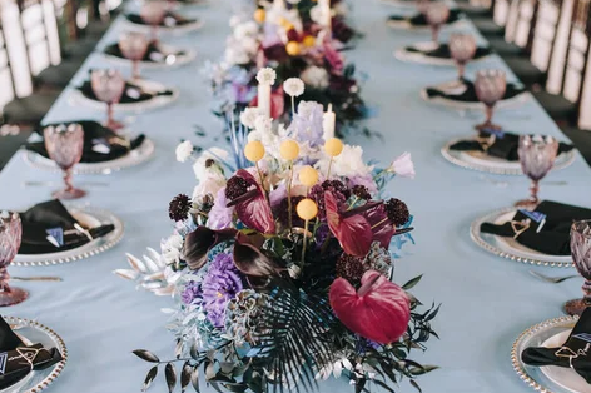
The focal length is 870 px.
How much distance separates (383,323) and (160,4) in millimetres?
2564

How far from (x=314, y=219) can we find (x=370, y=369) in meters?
0.24

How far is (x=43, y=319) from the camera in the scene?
5.05 ft

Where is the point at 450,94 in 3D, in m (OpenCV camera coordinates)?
(0.48, -0.32, 2.74)

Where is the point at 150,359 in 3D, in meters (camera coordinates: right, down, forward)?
(-0.22, 0.25, 1.35)

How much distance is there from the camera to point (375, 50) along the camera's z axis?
135 inches

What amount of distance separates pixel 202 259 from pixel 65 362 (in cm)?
31

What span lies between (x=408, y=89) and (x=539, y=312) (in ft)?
4.81

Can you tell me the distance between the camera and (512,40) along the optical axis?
4.91 m

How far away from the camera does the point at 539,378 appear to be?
1358 millimetres

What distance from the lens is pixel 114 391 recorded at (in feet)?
4.42

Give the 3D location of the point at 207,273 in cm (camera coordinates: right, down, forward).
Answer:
(-13, 12, 131)

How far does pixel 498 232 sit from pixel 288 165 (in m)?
0.60

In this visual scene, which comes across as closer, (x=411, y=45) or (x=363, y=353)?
(x=363, y=353)

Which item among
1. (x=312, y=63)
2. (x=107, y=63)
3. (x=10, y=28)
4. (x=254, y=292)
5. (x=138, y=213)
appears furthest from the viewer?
(x=10, y=28)

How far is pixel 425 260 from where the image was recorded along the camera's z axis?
177 cm

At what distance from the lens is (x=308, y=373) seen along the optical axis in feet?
4.52

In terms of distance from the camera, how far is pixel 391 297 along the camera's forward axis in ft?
3.99

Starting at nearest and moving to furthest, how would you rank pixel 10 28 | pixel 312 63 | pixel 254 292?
pixel 254 292
pixel 312 63
pixel 10 28

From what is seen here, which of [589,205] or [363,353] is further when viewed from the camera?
[589,205]

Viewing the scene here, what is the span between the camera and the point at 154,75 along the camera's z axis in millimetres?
3053

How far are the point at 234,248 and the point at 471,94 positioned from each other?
1602 mm

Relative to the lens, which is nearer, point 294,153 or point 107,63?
point 294,153
